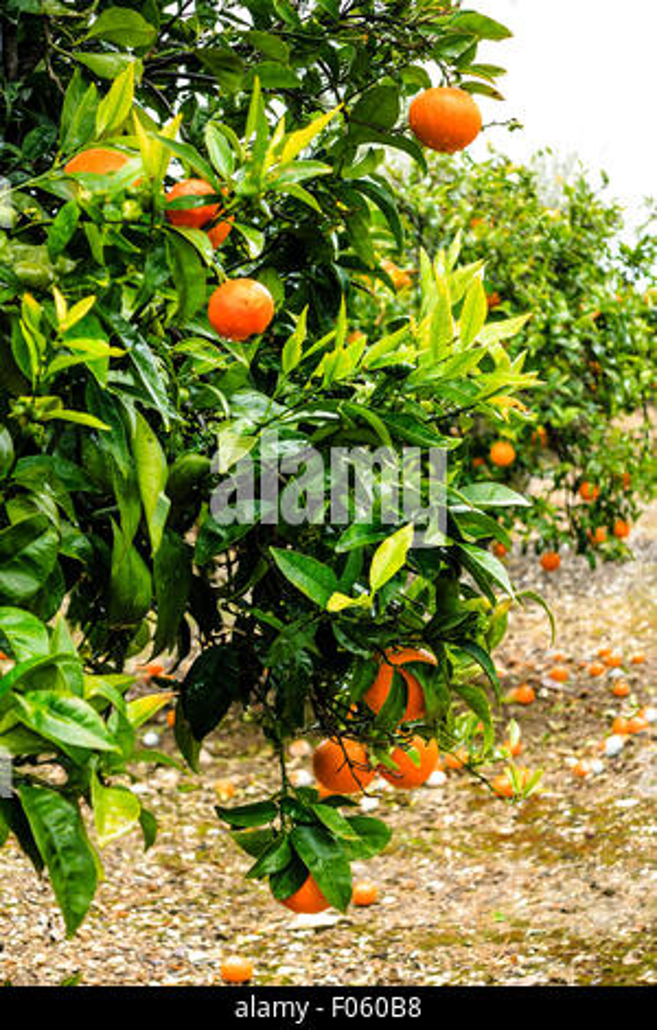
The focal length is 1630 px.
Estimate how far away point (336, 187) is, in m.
1.840
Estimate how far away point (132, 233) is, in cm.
146.1
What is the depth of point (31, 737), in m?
1.249
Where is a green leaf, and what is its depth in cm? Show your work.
Pixel: (62, 851)
Edge pixels: (40, 787), (84, 917)
Size in pixels = √((84 − 40)² + (917 − 787)²) = 137 px
Physical size ≈ 10.3 cm
Distance = focal length × physical size / size in pixels = 1630 × 10.3 / 137 = 122.5 cm
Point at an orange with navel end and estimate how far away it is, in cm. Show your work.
Pixel: (410, 682)
Edge pixels: (379, 711), (410, 647)
Size in pixels = √((410 − 379)² + (711 − 647)²) = 71 px
Physical size ≈ 7.1 cm
Distance = focal length × physical size / size in pixels = 1630 × 7.1 / 71 = 163.0 cm
